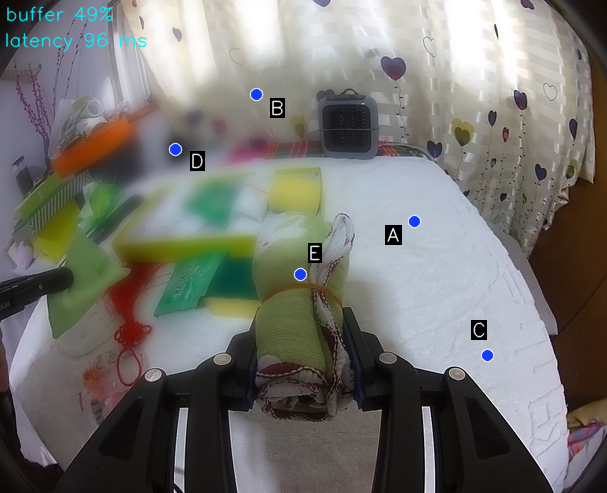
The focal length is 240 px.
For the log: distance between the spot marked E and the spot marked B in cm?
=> 55.6
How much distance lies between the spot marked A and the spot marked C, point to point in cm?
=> 18.4
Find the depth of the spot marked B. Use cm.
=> 48.4
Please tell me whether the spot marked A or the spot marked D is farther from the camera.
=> spot marked D
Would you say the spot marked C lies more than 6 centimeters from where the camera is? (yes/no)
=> Yes.
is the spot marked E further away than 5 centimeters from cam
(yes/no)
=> Yes.
